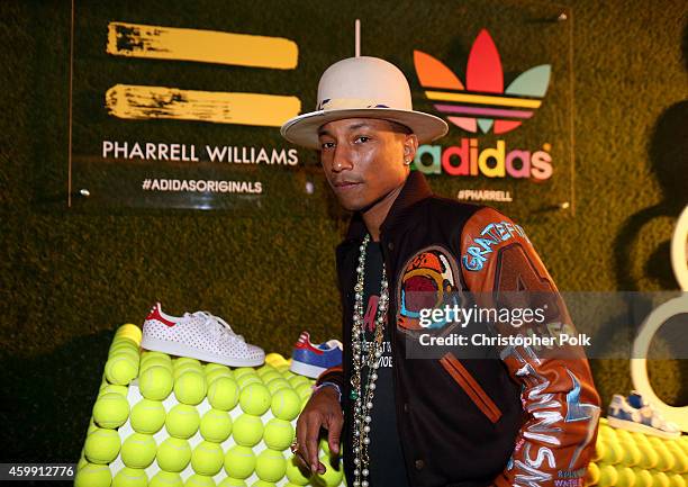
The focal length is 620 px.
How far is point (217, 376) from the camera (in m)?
2.035
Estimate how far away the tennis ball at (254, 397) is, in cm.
198.3
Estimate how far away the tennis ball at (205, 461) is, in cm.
194.3
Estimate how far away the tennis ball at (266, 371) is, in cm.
236.1
